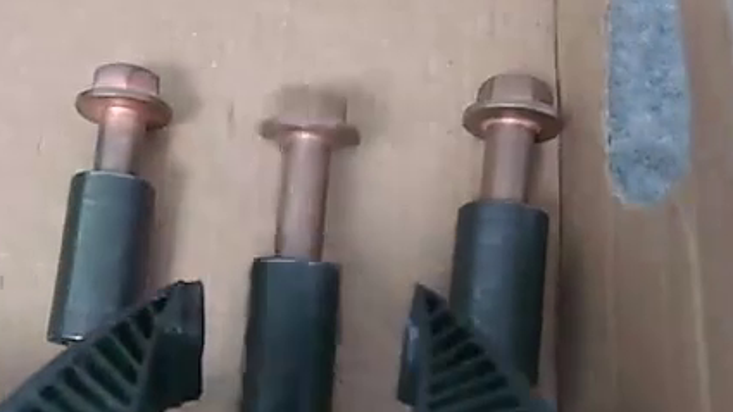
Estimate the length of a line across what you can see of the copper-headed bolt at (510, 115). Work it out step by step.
True span: about 2.5 cm
Endpoints: (501, 74), (527, 190)
Span in pixels = sqrt((527 - 501)^2 + (190 - 74)^2) = 119 px
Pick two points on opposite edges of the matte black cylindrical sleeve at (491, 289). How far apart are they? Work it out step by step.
True span: about 1.7 cm
Endpoints: (450, 286), (542, 293)
Span in pixels = sqrt((542 - 450)^2 + (293 - 286)^2) = 92 px
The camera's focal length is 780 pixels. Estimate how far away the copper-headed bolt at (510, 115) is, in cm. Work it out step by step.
Depth = focal length * true span / span in pixels = 780 * 2.5 / 119 = 16.4 cm
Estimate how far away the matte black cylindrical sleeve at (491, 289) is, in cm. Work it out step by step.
Depth = focal length * true span / span in pixels = 780 * 1.7 / 92 = 14.4 cm
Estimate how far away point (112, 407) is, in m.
0.100
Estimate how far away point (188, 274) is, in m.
0.165
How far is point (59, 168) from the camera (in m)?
0.173
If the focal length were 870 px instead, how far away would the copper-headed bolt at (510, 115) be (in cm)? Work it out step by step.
Depth = focal length * true span / span in pixels = 870 * 2.5 / 119 = 18.3 cm
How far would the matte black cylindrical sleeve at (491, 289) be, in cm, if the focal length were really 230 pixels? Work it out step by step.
Depth = focal length * true span / span in pixels = 230 * 1.7 / 92 = 4.2 cm
